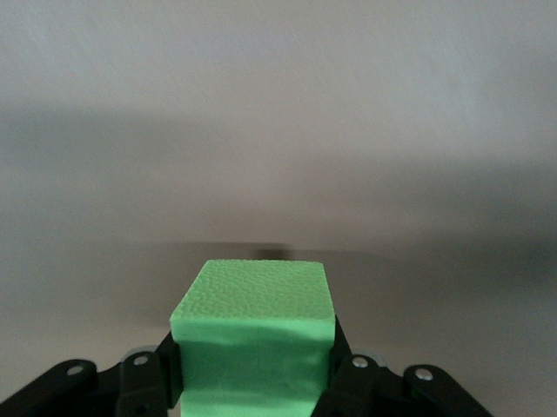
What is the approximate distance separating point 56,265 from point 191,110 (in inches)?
5.36

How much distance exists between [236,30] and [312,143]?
72 mm

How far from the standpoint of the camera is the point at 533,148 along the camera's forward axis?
19.7 cm

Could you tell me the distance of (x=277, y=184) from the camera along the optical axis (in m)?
0.202

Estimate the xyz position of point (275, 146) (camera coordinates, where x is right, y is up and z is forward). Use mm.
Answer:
(-3, 38, 196)

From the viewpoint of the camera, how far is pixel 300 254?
21.7 centimetres

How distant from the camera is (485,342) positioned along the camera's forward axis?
9.42 inches

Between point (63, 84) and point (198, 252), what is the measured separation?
0.121 m

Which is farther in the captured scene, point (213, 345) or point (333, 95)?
point (333, 95)

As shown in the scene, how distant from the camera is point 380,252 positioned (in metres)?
0.217

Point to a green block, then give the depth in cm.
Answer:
(254, 347), 12.3 cm

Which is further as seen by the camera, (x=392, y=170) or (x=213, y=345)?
(x=392, y=170)

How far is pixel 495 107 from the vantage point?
19.0cm

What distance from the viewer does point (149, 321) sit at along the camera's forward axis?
0.231 meters

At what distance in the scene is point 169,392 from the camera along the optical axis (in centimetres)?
11.8

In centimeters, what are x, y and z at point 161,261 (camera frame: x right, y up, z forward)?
(-7.7, -3.2, 21.7)

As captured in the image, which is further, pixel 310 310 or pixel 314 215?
pixel 314 215

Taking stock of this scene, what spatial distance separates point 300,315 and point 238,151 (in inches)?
4.27
